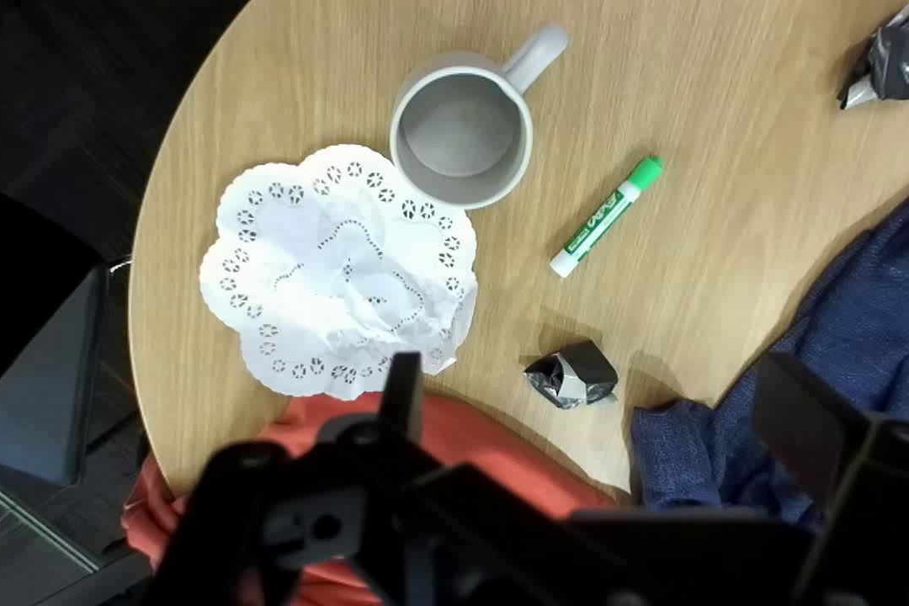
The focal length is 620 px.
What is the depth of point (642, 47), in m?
0.452
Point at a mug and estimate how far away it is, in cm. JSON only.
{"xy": [458, 130], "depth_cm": 46.5}
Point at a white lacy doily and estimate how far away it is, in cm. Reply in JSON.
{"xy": [338, 279], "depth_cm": 50.7}
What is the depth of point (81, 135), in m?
1.208
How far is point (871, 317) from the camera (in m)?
0.517
